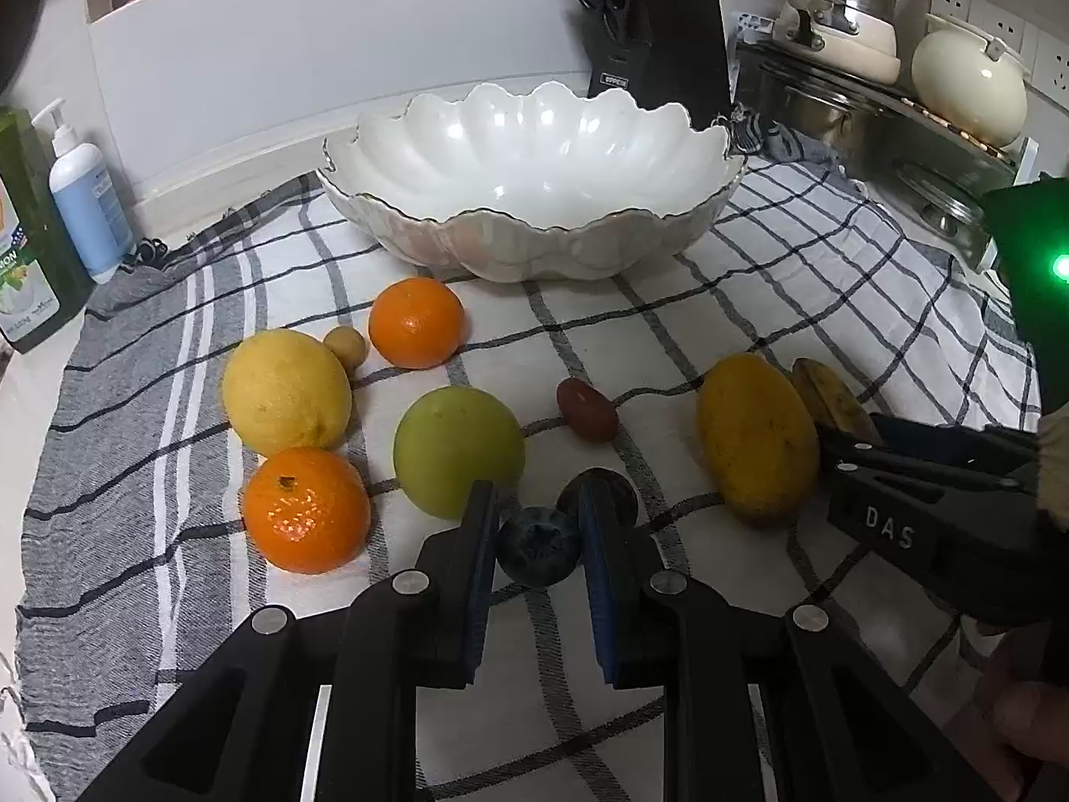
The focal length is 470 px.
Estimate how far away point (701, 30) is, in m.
0.369
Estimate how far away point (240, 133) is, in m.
0.348
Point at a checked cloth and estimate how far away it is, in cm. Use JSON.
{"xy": [813, 249], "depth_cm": 31.9}
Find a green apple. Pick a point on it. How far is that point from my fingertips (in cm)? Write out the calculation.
Where the fingertips would meet: at (536, 497), depth ≈ 13.1 cm
Green apple: at (456, 436), depth ≈ 14.9 cm
Forward = object depth − fingertip depth = 14.9 − 13.1 = 1.8 cm
Right of the fingertips ≈ -2.6 cm
Down from the fingertips ≈ -1.5 cm
Straight-line distance = √(forward² + right² + down²) = √(1.8² + (-2.6)² + (-1.5)²) = 3.5 cm
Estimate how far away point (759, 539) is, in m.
0.162
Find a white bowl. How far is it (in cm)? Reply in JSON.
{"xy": [494, 184], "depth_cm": 36.1}
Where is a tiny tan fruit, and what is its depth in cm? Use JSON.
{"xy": [826, 395], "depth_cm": 18.5}
